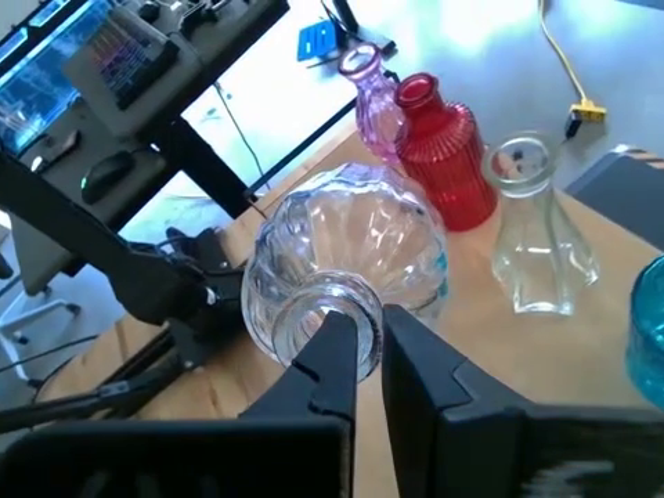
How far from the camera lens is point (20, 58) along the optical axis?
8.433 ft

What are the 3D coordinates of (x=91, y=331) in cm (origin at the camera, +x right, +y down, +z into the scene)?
(-115.8, 39.8, 213.7)

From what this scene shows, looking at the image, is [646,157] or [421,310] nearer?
[421,310]

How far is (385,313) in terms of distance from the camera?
0.331 feet

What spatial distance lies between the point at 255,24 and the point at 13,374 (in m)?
2.239

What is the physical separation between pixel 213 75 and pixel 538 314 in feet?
2.379

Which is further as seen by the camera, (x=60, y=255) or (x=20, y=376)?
(x=20, y=376)

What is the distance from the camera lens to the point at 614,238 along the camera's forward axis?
0.310m

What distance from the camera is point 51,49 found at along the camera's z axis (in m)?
2.625

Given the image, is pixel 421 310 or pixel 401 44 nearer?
pixel 421 310

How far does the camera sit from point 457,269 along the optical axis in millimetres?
353

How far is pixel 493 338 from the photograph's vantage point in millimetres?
313

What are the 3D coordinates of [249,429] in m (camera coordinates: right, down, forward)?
(-0.006, 0.014, 0.035)

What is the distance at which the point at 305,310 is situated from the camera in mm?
120

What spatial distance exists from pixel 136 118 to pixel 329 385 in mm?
847

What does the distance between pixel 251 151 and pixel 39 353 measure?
148.1 cm

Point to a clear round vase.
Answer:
(349,256)

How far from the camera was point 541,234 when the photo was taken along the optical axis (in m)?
0.272
